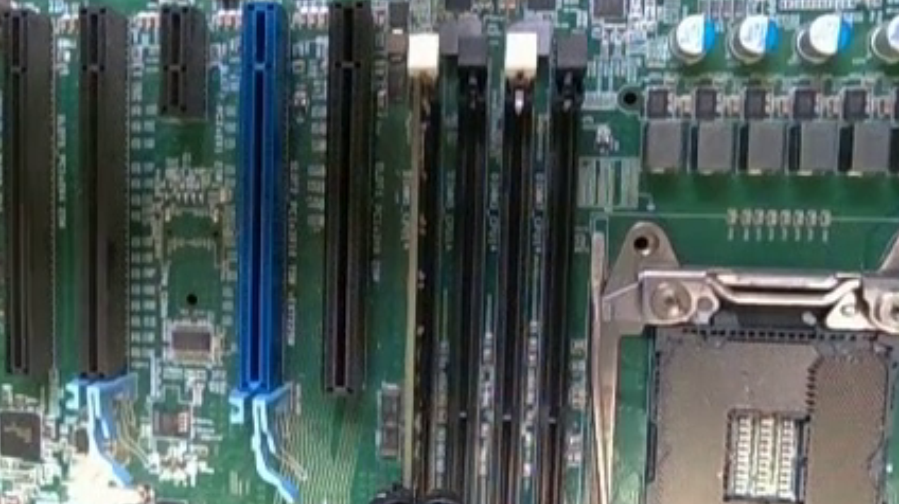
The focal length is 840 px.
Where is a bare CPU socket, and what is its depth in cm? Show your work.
Location: (762, 424)
Edges: (656, 449), (880, 462)
Size in the image = √((880 − 656)² + (462 − 449)²) = 224 px
Real size ≈ 4.7 cm
Distance from the camera = focal length × real size / size in the image = 840 × 4.7 / 224 = 17.6 cm
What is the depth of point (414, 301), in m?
0.194
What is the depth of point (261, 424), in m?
0.194
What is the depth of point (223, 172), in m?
0.205
